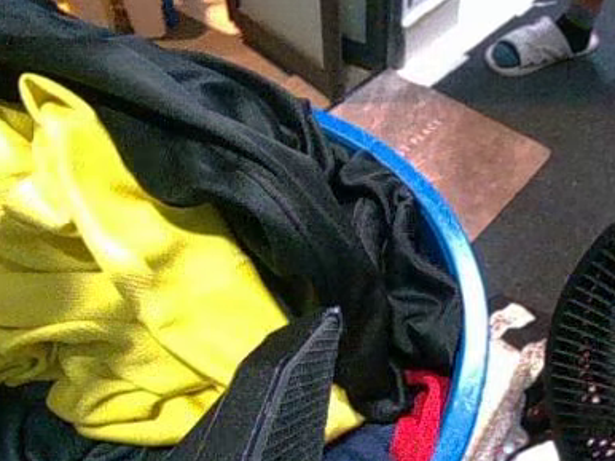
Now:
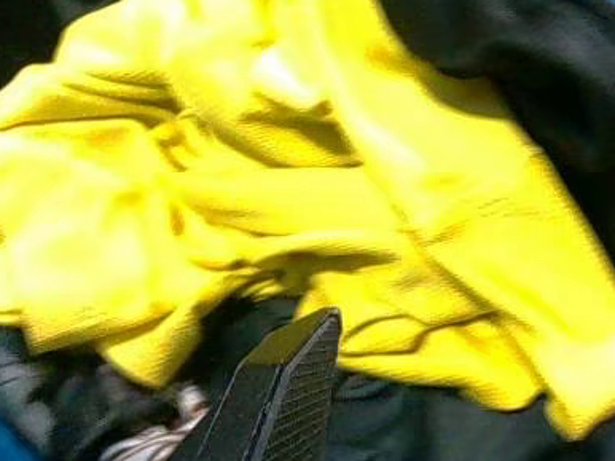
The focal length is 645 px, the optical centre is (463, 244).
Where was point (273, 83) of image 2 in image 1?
[26, 207]
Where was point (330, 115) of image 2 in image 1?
[77, 232]
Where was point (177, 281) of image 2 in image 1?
out of view
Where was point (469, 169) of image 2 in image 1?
[187, 274]
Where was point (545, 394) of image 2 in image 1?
hidden
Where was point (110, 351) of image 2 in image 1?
out of view
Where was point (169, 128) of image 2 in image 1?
out of view
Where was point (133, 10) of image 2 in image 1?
out of view
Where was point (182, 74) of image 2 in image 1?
out of view
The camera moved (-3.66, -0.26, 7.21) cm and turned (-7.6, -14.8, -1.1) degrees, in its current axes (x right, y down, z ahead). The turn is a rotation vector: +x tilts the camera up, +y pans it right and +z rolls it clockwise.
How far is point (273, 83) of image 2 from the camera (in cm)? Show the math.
Same point in image 1: (26, 207)
Lens distortion: small
Without the rotation = (26, 207) rotated by (7.6, 14.8, 1.1) degrees = (234, 124)
Parallax in y = 124 - 83 = 41 px
Pixels from centre = 124 - 244 = -120 px
Depth = (focal length * move down - pixels from centre * move ahead) / parallax = (645 * (-0.26) - (-120) * 7.21) / 41 = (-167.7 - (-865.2)) / 41 = 697.5 / 41 = 17.0 cm
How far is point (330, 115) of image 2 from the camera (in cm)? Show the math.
Same point in image 1: (77, 232)
Lens distortion: small
Without the rotation = (77, 232) rotated by (7.6, 14.8, 1.1) degrees = (275, 146)
Parallax in x = 275 - 330 = -55 px
Pixels from centre = 275 - 463 = -188 px
Depth = (focal length * move right - pixels from centre * move ahead) / parallax = (645 * (-3.66) - (-188) * 7.21) / (-55) = (-2360.7 - (-1355.48)) / (-55) = -1005.22 / (-55) = 18.3 cm
